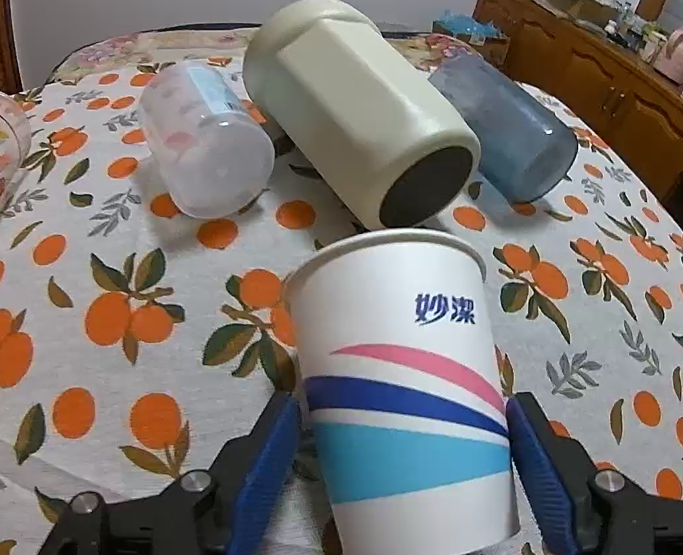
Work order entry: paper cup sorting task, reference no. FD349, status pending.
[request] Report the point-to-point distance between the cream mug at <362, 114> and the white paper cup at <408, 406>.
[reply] Approximately 5 inches.
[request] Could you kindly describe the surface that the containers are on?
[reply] They are on a table covered with a white cloth printed with oranges and leaves.
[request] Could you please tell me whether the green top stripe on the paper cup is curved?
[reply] It's curved, but pink, not green.
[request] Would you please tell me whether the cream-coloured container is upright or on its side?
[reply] On its side.
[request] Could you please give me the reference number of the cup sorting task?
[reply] FD349
